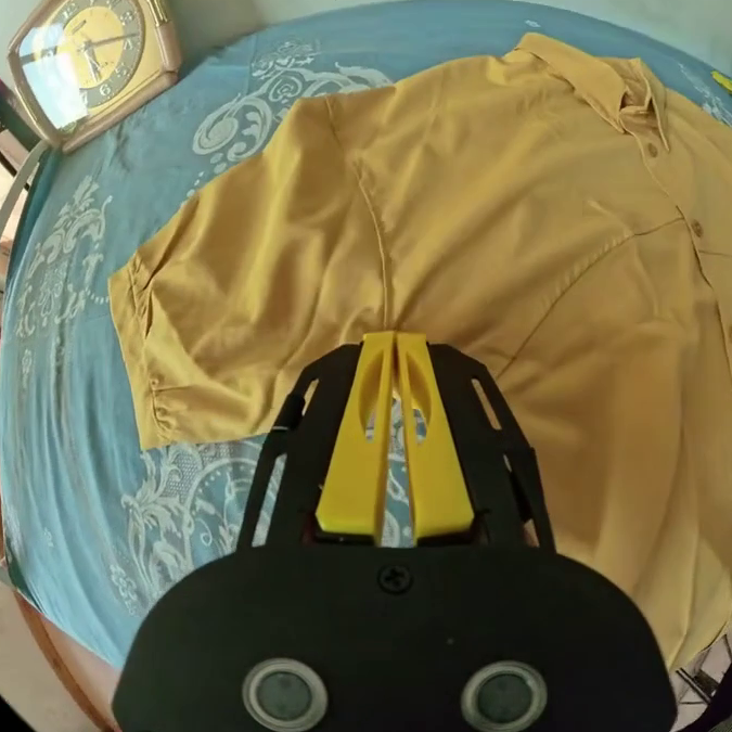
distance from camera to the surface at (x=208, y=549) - 21.1cm
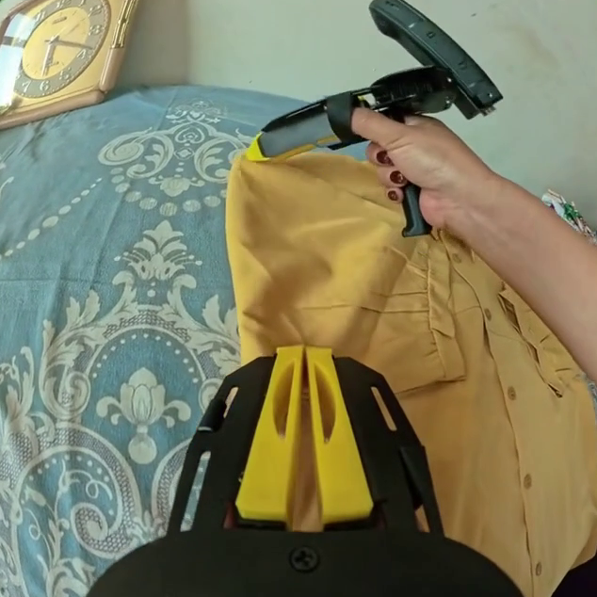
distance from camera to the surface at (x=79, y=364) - 16.0cm
